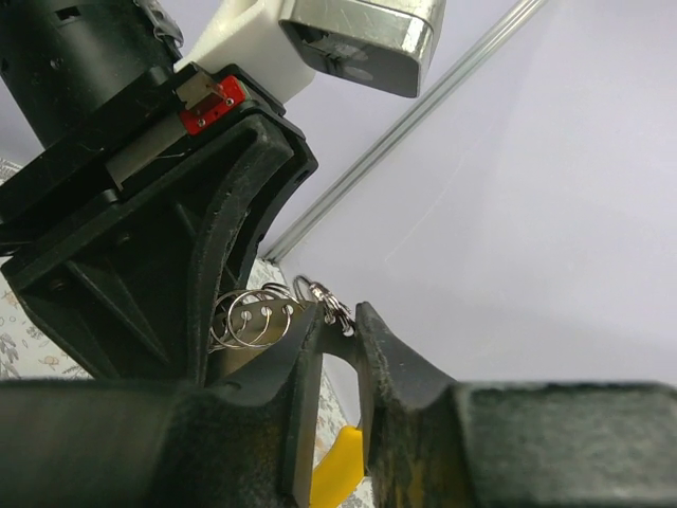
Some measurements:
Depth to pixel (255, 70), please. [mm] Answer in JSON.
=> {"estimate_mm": 126}
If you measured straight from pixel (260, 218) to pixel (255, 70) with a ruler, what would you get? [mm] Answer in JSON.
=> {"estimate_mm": 54}
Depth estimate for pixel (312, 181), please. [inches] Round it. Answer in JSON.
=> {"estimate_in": 39}
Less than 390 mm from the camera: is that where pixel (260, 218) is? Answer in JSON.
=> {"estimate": true}
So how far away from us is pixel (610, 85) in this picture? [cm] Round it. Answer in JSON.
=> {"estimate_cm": 75}
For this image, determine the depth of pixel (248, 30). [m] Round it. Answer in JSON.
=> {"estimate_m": 0.11}
